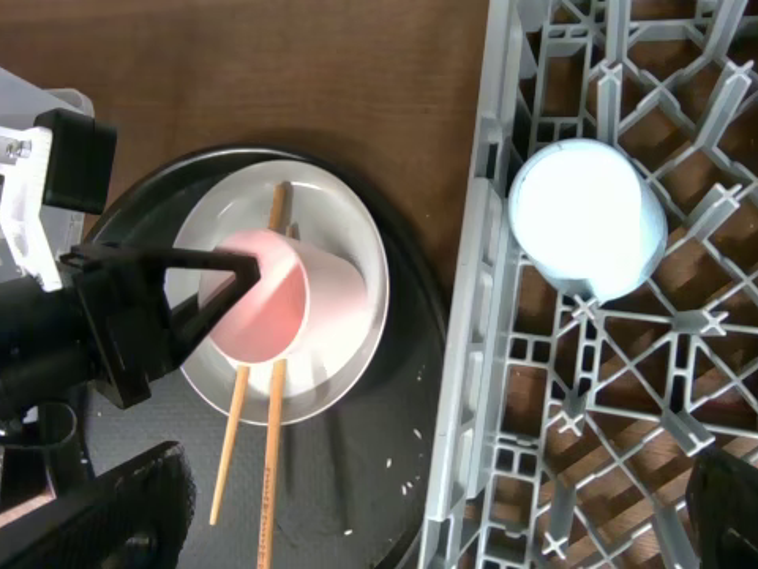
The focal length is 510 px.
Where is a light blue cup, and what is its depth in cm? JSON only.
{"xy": [586, 218], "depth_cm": 21.7}
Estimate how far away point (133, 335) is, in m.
0.233
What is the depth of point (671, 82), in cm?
29.6
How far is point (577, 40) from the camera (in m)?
0.321
